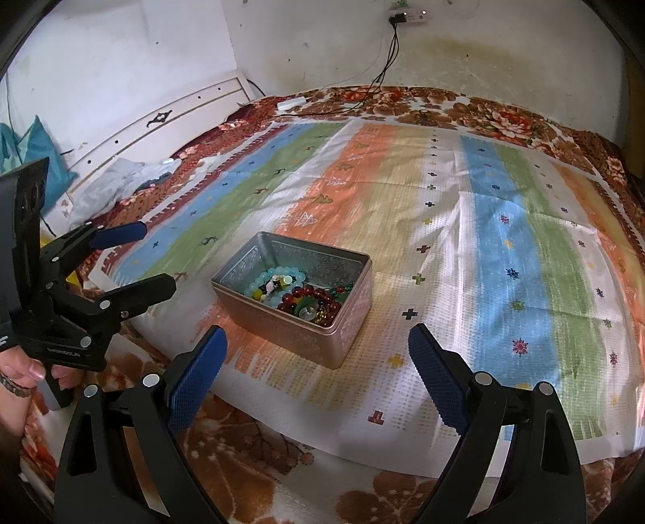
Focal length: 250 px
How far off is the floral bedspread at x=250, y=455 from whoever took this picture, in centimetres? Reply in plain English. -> The floral bedspread at x=250, y=455 is at a depth of 16.8 cm.
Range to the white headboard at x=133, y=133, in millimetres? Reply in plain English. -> The range from the camera to the white headboard at x=133, y=133 is 705 mm.
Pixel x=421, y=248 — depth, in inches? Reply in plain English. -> The camera sees pixel x=421, y=248 at a depth of 12.6 in.
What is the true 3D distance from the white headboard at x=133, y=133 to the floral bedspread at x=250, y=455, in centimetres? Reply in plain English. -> The 3D distance between the white headboard at x=133, y=133 and the floral bedspread at x=250, y=455 comes to 115.8 cm.
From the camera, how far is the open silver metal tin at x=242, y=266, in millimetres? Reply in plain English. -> The open silver metal tin at x=242, y=266 appears at a camera distance of 271 mm.
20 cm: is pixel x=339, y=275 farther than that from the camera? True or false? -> true
